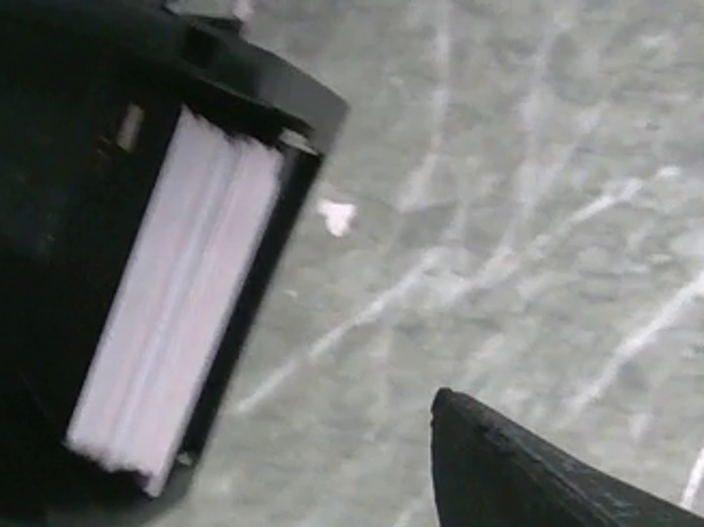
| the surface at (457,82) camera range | 29.2 centimetres. |
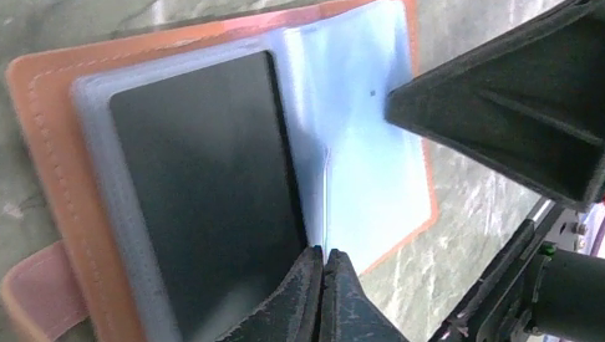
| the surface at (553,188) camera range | 17.4 centimetres. |
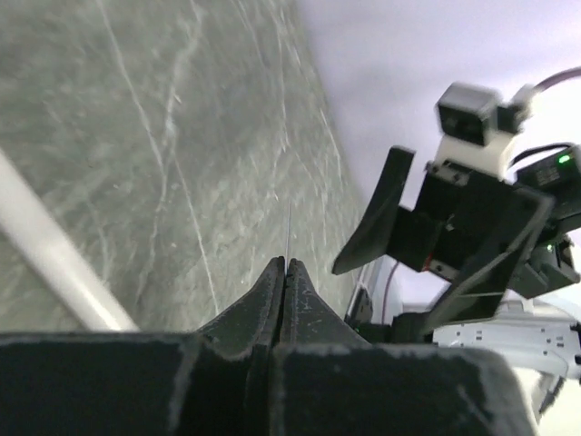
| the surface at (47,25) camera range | 27.5 centimetres. |
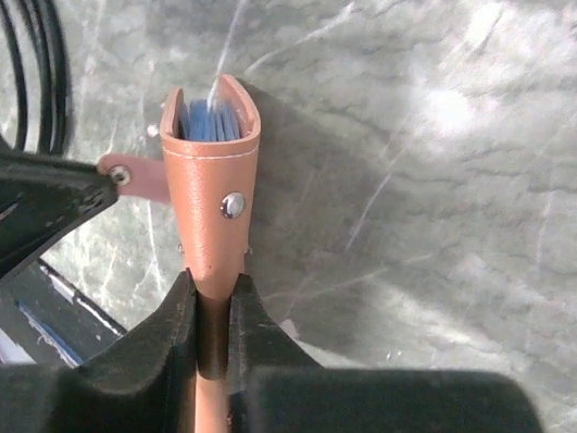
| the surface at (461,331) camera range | 14.7 centimetres. |
